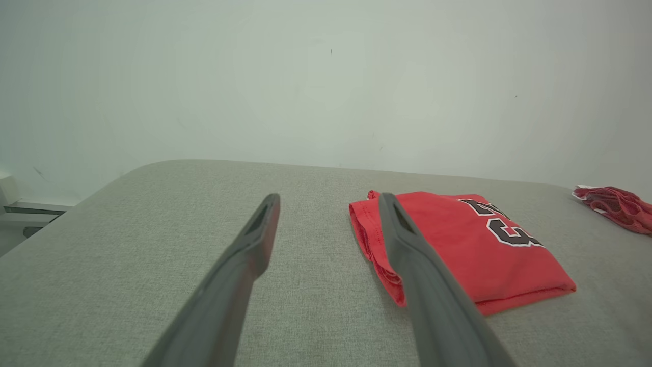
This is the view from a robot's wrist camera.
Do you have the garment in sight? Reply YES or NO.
YES
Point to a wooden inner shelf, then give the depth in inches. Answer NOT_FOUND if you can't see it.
NOT_FOUND
